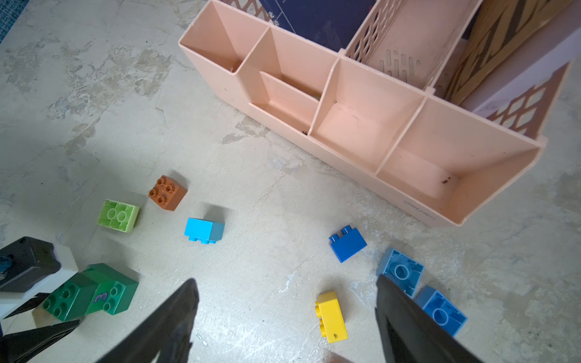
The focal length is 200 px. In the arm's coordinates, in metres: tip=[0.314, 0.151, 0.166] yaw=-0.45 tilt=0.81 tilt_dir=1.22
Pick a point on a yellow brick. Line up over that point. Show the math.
Yellow brick: at (331, 315)
Going straight down, the gripper lands at: (301, 273)
Error right in the picture: about 0.030 m
Error up in the picture: about -0.032 m
Picture right, in the arm's axes = (cos(yaw), sin(yaw)) = (cos(-0.45), sin(-0.45)) = (0.900, -0.435)
Picture up, in the arm's axes = (-sin(yaw), cos(yaw)) = (0.435, 0.900)
Move = error right * picture right + error up * picture up = 0.030 * (0.900, -0.435) + (-0.032) * (0.435, 0.900) = (0.013, -0.042) m
Target = tip + move = (0.314, 0.151) + (0.013, -0.042) = (0.327, 0.109) m
Length of the move = sqrt(0.013^2 + (-0.042)^2) = 0.044 m
Lined up to begin with (within 0.02 m)? 0.044 >= 0.02, so no
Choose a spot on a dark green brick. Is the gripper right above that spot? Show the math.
Dark green brick: at (67, 299)
Going straight down, the gripper lands at: (301, 273)
Error right in the picture: about -0.235 m
Error up in the picture: about -0.025 m
Picture right, in the arm's axes = (cos(yaw), sin(yaw)) = (cos(-0.45), sin(-0.45)) = (0.900, -0.435)
Picture up, in the arm's axes = (-sin(yaw), cos(yaw)) = (0.435, 0.900)
Move = error right * picture right + error up * picture up = -0.235 * (0.900, -0.435) + (-0.025) * (0.435, 0.900) = (-0.222, 0.080) m
Target = tip + move = (0.314, 0.151) + (-0.222, 0.080) = (0.092, 0.231) m
Length of the move = sqrt((-0.222)^2 + 0.080^2) = 0.236 m
Lined up (within 0.02 m)? 0.236 >= 0.02, so no
